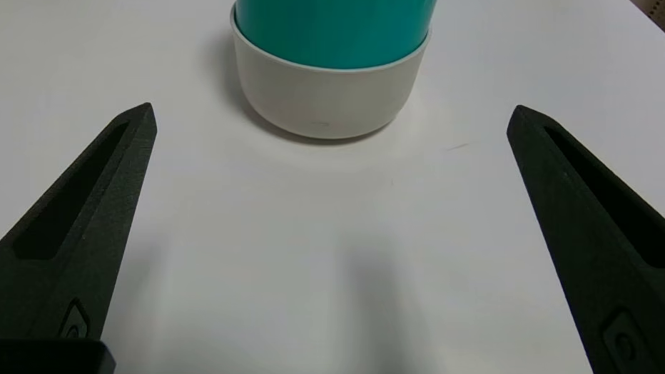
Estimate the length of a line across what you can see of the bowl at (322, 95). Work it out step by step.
True size ≈ 9.4 cm
Edge pixels: (238, 74), (411, 90)
Size in pixels = √((411 - 238)² + (90 - 74)²) = 174 px
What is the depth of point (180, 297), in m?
0.190
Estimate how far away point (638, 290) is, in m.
0.076
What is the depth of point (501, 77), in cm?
33.0
